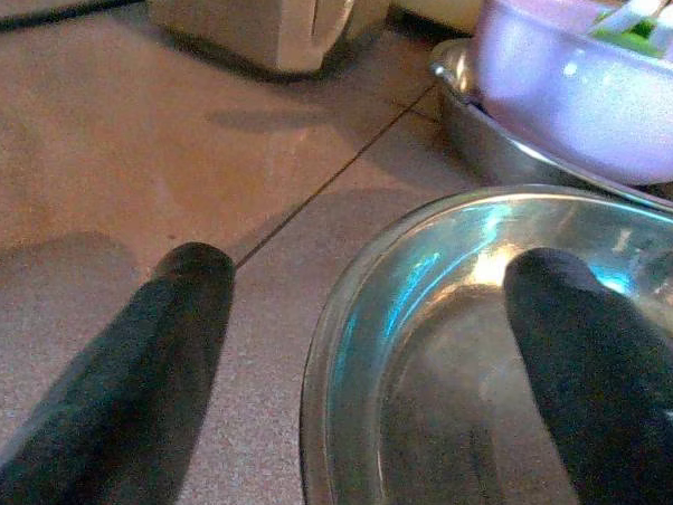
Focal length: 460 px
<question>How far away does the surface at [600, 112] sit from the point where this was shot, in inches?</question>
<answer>6.3 inches</answer>
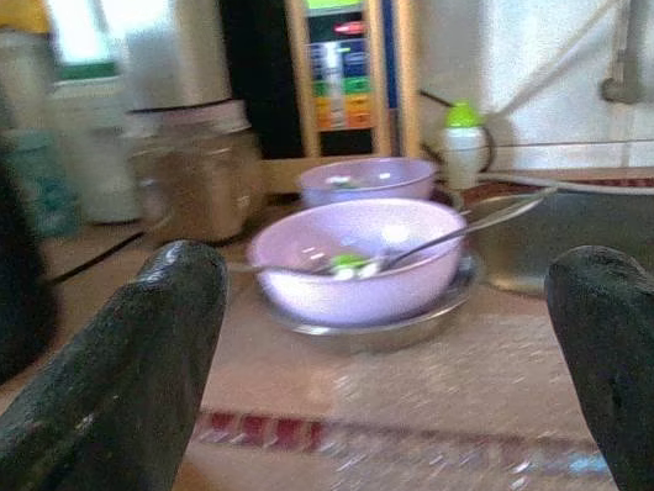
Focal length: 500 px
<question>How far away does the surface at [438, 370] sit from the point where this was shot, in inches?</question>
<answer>11.8 inches</answer>
